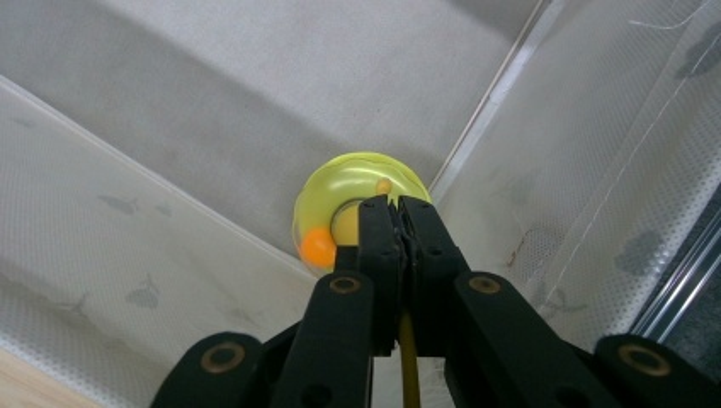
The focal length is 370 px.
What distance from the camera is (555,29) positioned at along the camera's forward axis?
241 millimetres

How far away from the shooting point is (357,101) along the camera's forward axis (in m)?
0.27

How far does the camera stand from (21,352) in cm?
8.6

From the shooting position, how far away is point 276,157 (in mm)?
267

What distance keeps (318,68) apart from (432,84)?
8.2 cm

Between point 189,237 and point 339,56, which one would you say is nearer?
point 189,237

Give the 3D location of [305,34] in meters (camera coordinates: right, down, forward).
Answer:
(-0.038, -0.121, 0.261)

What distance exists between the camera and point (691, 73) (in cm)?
10.2

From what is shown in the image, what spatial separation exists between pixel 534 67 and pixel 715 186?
18.3 cm

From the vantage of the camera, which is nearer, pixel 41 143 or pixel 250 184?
pixel 41 143

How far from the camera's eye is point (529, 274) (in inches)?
4.86

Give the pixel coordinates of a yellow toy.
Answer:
(356, 208)

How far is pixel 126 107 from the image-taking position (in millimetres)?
262

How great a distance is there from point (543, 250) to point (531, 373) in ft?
0.27

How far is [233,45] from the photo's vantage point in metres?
0.26

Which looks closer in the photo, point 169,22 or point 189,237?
point 189,237

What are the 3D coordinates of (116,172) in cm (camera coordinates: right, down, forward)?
(-15.6, -2.1, 23.7)

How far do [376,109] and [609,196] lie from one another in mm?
182
